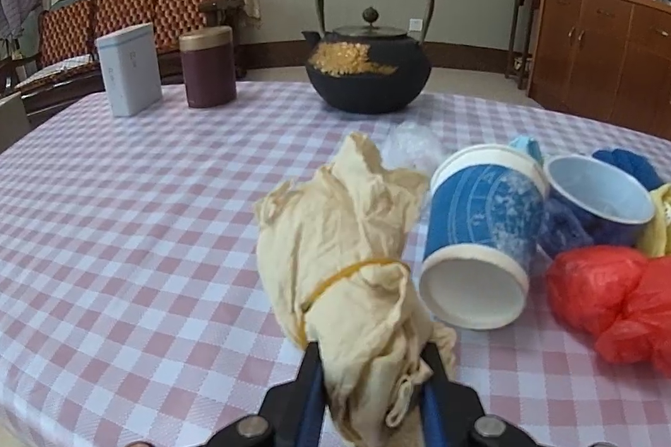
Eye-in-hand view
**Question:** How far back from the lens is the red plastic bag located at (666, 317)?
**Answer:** I'd estimate 13.9 cm.

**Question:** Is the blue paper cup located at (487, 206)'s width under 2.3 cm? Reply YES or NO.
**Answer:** NO

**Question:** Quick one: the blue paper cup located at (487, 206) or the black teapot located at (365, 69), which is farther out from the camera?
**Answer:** I'd go with the black teapot.

